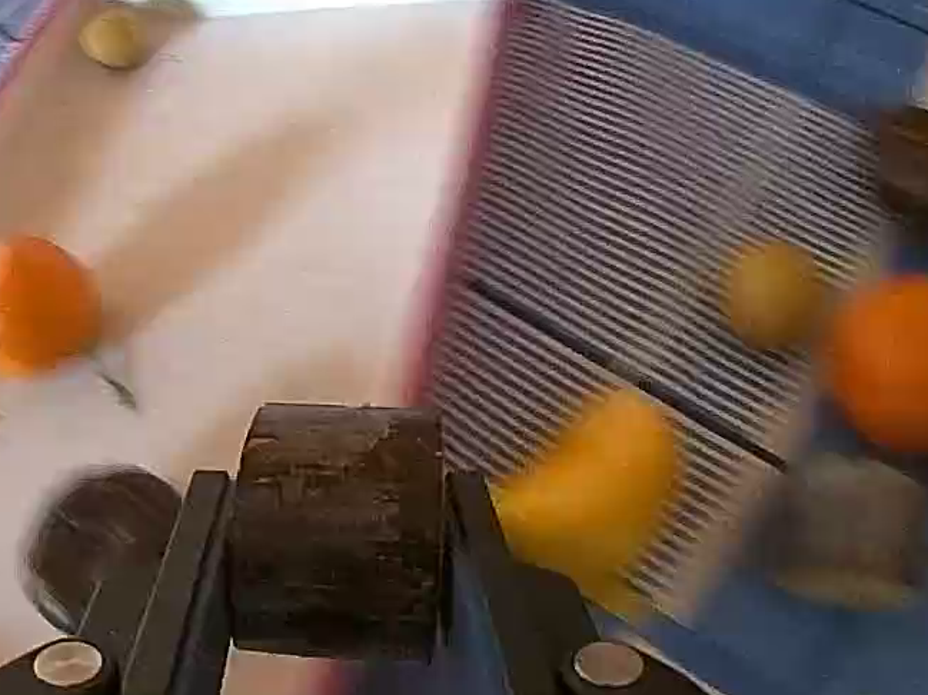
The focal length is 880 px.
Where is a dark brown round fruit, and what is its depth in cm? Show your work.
Position in the image: (339, 528)
Opposite edges: (226, 527), (446, 536)
Apparent size = √((446 - 226)² + (536 - 527)²) = 220 px
True size ≈ 2.7 cm
Distance = focal length · true size / apparent size = 880 · 2.7 / 220 = 10.8 cm
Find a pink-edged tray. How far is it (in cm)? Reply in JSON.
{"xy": [453, 179], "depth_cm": 21.8}
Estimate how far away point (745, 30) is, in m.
0.256
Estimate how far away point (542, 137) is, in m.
0.259
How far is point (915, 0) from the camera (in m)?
0.242
